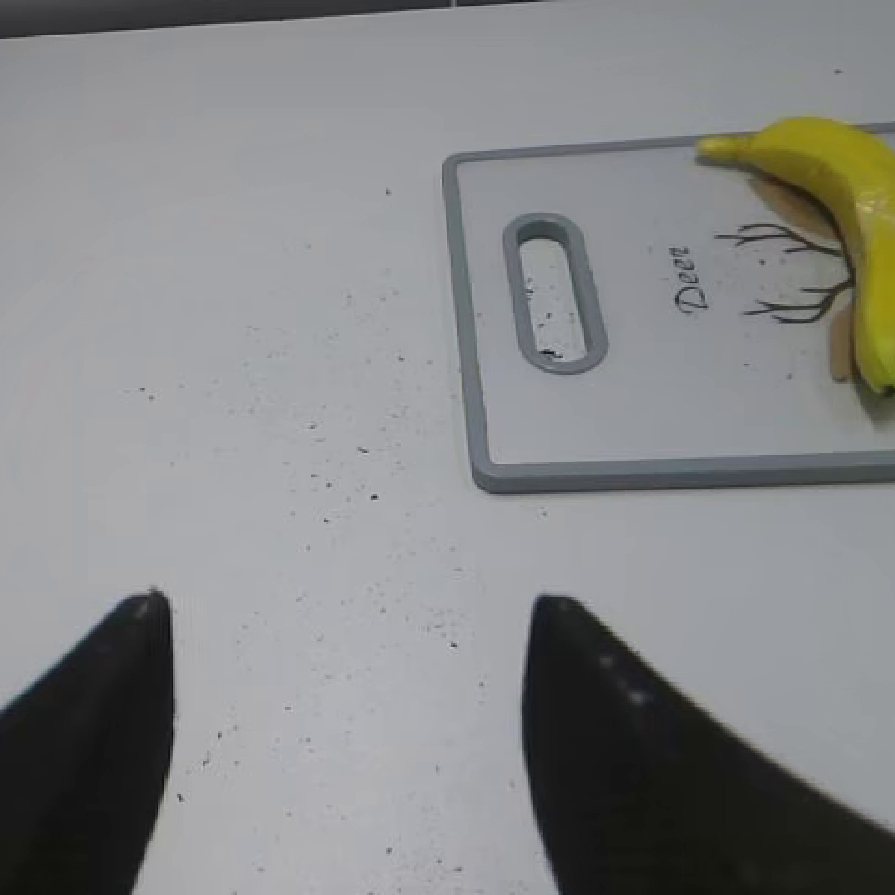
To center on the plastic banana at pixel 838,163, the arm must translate right.
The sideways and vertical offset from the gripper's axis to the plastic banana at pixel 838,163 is 24 centimetres to the right and 3 centimetres up.
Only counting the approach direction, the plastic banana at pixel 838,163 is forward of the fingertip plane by 36 centimetres.
